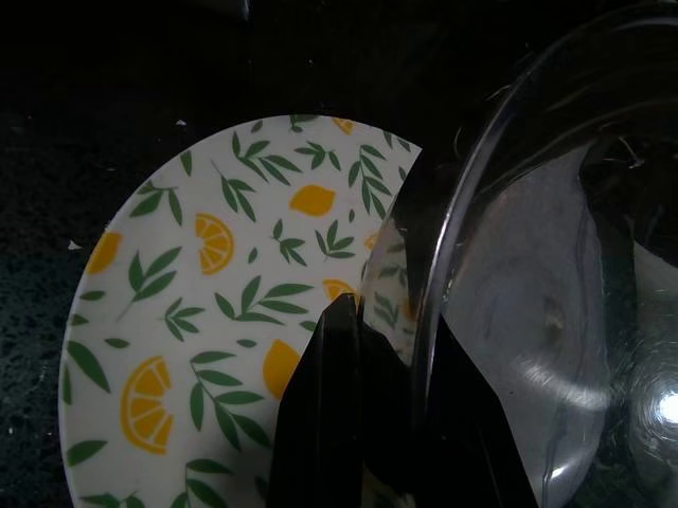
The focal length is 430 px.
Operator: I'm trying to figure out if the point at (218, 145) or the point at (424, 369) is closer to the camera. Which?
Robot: point at (424, 369)
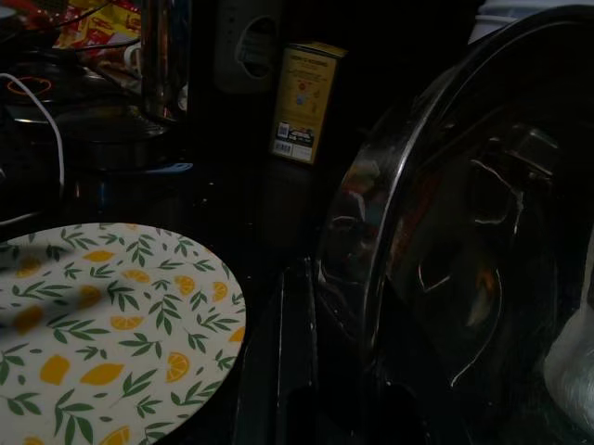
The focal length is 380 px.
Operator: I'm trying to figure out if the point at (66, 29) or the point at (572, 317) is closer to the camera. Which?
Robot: point at (572, 317)
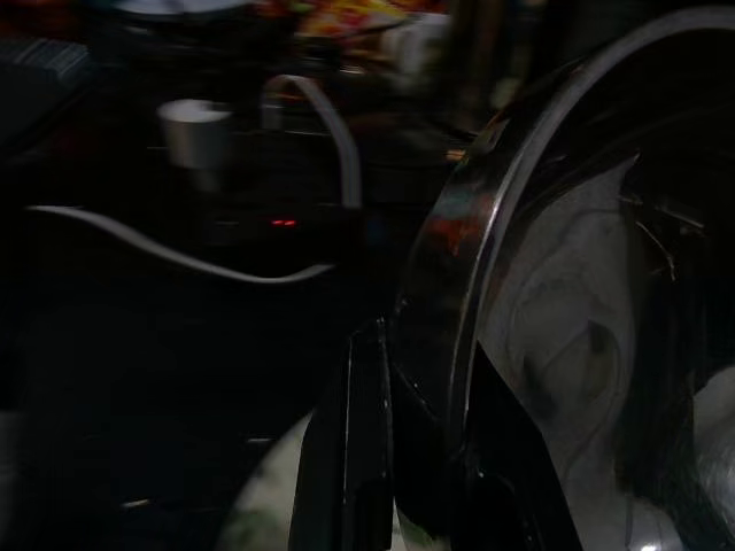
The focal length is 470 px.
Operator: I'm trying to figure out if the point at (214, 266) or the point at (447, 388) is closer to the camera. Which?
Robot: point at (447, 388)
